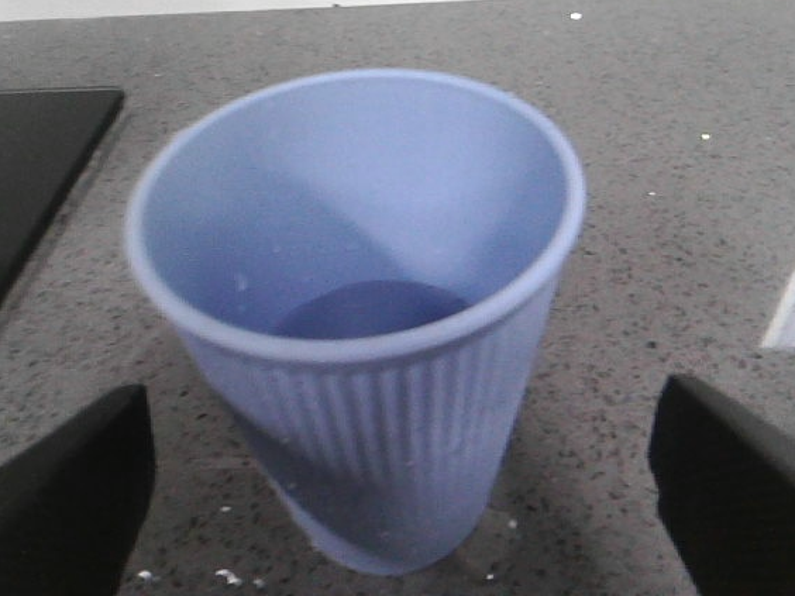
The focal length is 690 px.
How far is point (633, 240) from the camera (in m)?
0.270
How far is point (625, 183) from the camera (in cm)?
29.7
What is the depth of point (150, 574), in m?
0.182
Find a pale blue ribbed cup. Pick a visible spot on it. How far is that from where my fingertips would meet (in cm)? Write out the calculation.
Where the fingertips would meet: at (412, 430), depth ≈ 11.7 cm
Pale blue ribbed cup: at (351, 240), depth ≈ 17.2 cm
Ahead = object depth - fingertip depth = 17.2 - 11.7 = 5.5 cm
Right of the fingertips ≈ -1.5 cm
Down from the fingertips ≈ -3.3 cm
Total distance = √(ahead² + right² + down²) = √(5.5² + (-1.5)² + (-3.3)²) = 6.6 cm
